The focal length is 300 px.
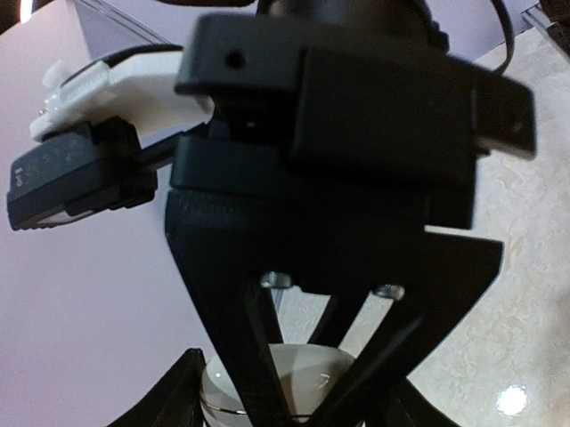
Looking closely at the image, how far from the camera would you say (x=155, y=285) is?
552mm

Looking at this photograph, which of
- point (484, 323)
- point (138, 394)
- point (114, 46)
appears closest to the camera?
point (484, 323)

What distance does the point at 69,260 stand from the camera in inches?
18.18

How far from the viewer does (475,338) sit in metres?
0.298

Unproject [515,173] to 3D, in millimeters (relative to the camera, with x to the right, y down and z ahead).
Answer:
(339, -53, 352)

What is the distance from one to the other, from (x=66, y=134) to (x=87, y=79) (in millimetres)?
18

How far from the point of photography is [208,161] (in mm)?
48

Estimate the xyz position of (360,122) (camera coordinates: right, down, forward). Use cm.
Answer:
(1.0, -1.2, 3.9)

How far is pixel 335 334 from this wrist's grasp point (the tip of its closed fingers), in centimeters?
2.6

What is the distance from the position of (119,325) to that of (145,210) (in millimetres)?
240

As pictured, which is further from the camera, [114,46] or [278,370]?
[114,46]

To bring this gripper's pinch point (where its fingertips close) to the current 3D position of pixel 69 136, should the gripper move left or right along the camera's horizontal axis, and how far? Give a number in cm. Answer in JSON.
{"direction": "left", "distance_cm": 6.1}

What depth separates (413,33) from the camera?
0.064 m

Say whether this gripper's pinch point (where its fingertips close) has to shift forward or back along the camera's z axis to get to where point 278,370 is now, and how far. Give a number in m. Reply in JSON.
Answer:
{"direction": "back", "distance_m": 0.018}

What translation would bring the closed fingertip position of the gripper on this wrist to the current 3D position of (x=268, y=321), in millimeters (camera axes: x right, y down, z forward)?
(-5, -13, 11)

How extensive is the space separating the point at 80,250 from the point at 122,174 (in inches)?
20.89

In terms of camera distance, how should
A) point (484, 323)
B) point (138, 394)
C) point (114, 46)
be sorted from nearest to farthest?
1. point (484, 323)
2. point (138, 394)
3. point (114, 46)

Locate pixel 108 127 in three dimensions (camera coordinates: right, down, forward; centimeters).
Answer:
(-5.2, -2.4, 7.8)

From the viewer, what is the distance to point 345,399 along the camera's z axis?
0.213 feet

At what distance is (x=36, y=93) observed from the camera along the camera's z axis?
48.1 centimetres

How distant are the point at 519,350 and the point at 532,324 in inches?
1.28

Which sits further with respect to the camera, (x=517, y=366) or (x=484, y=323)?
(x=484, y=323)

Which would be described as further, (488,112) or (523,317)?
(523,317)

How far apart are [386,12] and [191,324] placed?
61.9cm

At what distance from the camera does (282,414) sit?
0.067 metres

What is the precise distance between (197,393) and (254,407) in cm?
2.8

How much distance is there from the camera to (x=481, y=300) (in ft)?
1.042
